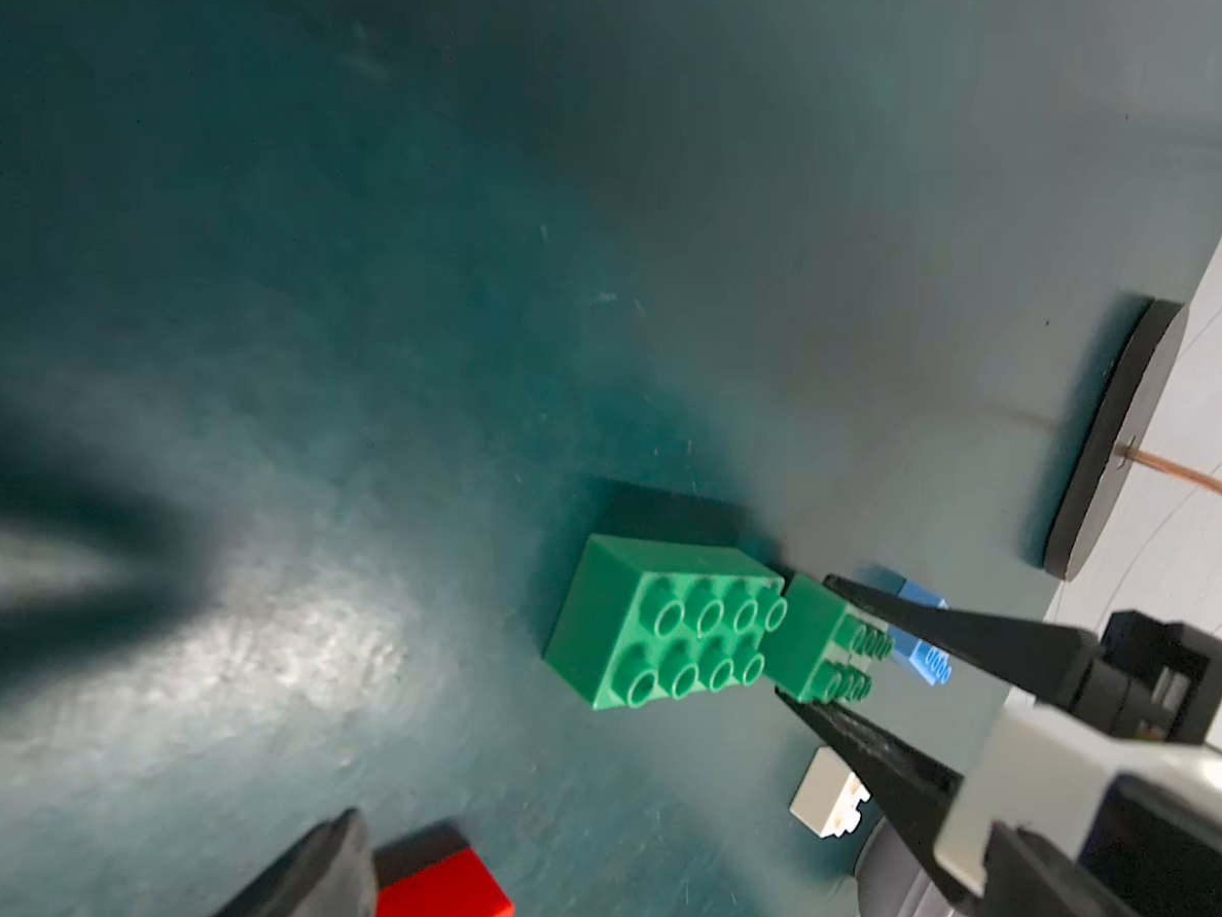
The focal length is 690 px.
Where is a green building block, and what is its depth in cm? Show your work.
Position in the image: (822, 629)
Endpoints: (796, 697), (848, 604)
Apparent span = sqrt((848 - 796)**2 + (697 - 604)**2) = 107 px
Actual span ~ 2.9 cm
Depth = focal length * actual span / apparent span = 690 * 2.9 / 107 = 18.7 cm
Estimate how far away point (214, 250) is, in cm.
8.7
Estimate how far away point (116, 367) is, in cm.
8.4
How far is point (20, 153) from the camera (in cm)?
7.1
